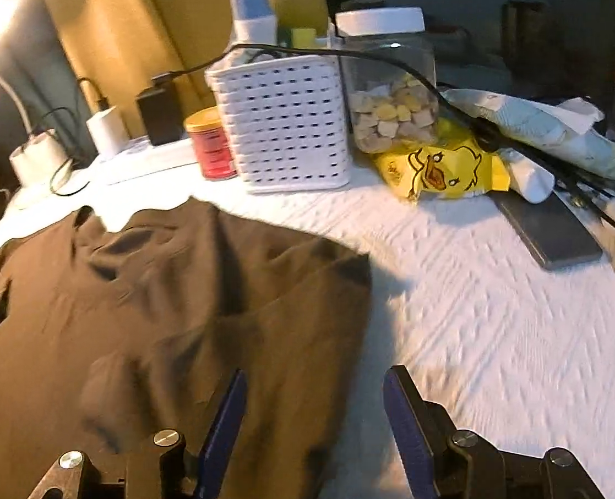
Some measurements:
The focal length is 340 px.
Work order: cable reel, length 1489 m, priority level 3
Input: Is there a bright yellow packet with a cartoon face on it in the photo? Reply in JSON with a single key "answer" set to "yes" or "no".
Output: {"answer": "yes"}
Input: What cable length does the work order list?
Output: The work order lists a cable length of 1489 m.
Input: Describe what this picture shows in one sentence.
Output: A brown garment lies in front of a robot gripper, with a white basket, a clear jar, packets and cables further back.
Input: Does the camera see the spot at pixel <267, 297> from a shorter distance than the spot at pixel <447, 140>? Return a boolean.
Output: True
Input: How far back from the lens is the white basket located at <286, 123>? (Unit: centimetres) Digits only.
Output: 24.5
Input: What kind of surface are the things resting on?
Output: A white, textured cloth-like surface
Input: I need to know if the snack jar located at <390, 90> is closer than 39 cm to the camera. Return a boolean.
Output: True
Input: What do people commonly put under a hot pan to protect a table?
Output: A trivet
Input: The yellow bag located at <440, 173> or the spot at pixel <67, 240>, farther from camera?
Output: spot at pixel <67, 240>
